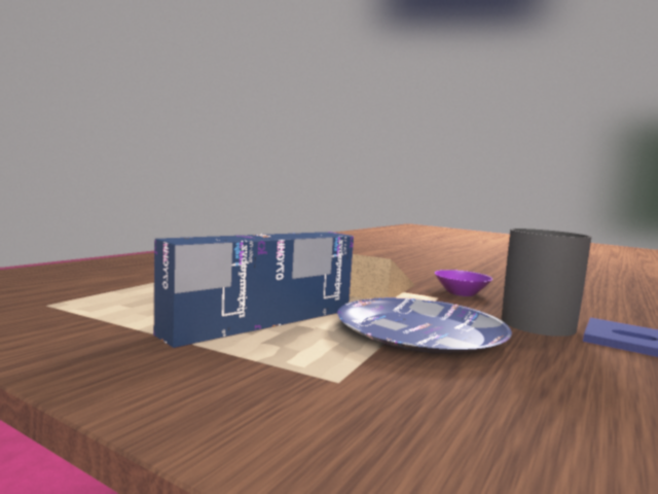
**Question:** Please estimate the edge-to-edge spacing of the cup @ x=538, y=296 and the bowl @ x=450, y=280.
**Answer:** 78 mm

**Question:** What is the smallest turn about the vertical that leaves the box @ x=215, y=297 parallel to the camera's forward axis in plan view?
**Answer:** 46 degrees

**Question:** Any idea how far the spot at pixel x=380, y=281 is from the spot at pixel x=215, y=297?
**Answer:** 276 mm

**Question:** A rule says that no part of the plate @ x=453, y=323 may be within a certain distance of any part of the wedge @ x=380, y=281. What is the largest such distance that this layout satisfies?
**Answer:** 39 mm

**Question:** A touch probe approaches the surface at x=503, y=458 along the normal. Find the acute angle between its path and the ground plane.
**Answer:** 90 degrees

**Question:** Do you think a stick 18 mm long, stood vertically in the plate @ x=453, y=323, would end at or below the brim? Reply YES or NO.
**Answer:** NO

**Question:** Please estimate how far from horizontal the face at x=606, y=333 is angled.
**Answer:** 2 degrees

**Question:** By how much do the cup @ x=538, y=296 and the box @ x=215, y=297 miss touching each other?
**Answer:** 198 mm

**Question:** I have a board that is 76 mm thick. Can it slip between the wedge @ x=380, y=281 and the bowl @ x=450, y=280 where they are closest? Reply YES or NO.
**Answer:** NO

